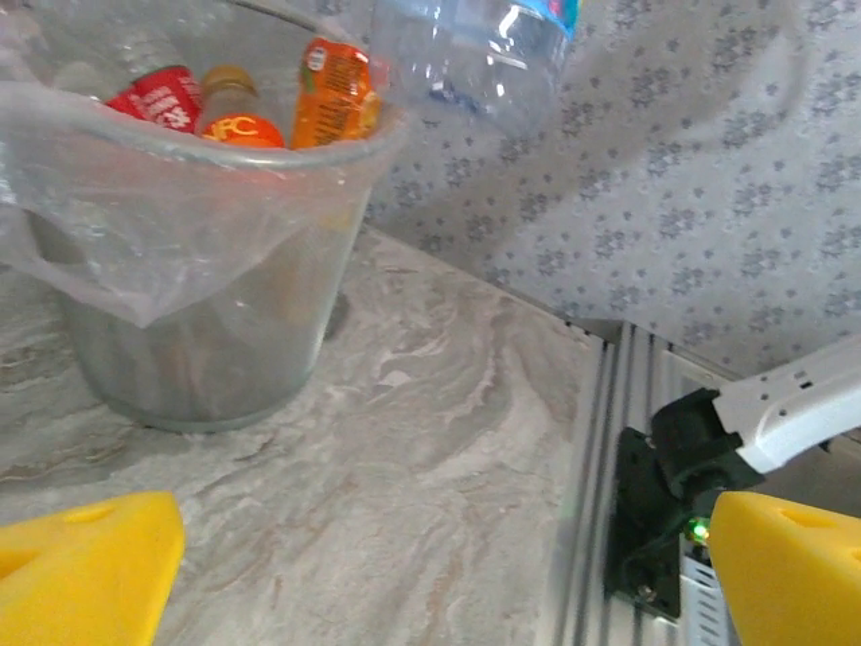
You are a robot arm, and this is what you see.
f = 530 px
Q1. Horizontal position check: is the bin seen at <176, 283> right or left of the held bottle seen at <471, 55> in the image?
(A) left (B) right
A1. (A) left

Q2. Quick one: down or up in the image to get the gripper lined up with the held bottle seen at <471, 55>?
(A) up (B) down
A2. (A) up

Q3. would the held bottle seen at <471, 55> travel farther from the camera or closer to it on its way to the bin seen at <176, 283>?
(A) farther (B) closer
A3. (A) farther

